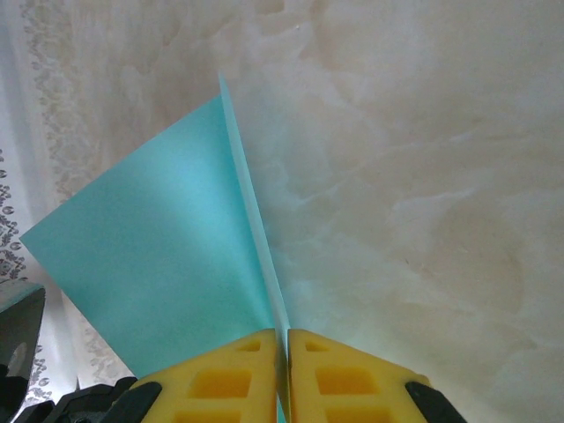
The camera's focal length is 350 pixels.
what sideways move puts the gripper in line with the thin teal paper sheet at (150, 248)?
Left 5.2 cm
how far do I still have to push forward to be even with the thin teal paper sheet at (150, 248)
Approximately 4.7 cm
